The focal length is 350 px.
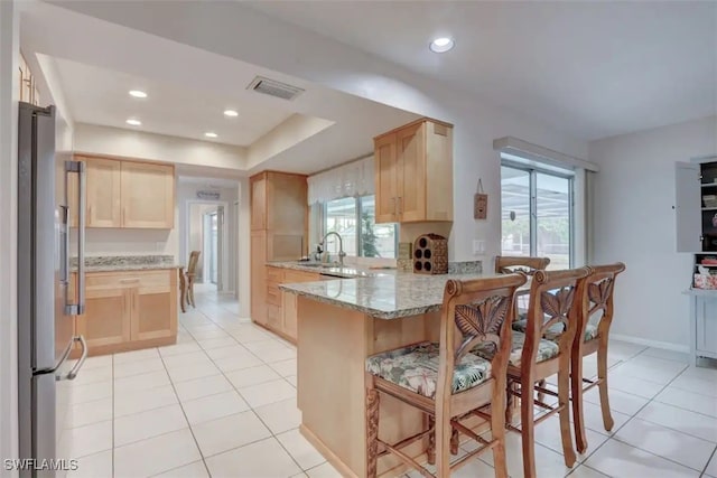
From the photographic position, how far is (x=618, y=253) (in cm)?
415

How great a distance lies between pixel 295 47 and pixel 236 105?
1.48m

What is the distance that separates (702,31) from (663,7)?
18.9 inches

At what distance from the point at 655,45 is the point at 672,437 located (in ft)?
8.09

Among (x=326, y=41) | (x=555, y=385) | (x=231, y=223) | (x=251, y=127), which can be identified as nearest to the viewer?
(x=326, y=41)

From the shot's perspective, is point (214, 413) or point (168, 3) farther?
point (214, 413)

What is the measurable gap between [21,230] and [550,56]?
301 cm

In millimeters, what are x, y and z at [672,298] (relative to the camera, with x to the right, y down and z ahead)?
(3439, 650, 3797)

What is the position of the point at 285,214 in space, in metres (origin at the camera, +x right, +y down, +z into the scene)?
(-1.04, -0.35, 4.93)

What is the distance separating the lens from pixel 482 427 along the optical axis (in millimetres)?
2178

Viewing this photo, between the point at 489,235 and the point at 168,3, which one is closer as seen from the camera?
the point at 168,3

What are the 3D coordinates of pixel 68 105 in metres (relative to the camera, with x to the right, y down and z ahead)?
(-2.66, -1.22, 3.18)

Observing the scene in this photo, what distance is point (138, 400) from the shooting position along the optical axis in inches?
104

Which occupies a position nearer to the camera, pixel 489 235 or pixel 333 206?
pixel 489 235

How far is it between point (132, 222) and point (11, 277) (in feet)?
10.6

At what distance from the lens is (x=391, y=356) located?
1663 mm

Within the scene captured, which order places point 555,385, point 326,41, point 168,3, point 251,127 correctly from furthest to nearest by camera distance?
point 251,127, point 555,385, point 326,41, point 168,3

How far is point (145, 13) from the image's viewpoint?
5.40 ft

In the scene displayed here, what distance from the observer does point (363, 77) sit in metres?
2.31

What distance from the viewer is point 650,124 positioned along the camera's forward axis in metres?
3.78

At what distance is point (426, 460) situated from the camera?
1.87 meters

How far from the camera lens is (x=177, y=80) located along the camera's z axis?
211 centimetres

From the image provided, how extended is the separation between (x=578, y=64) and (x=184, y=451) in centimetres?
360
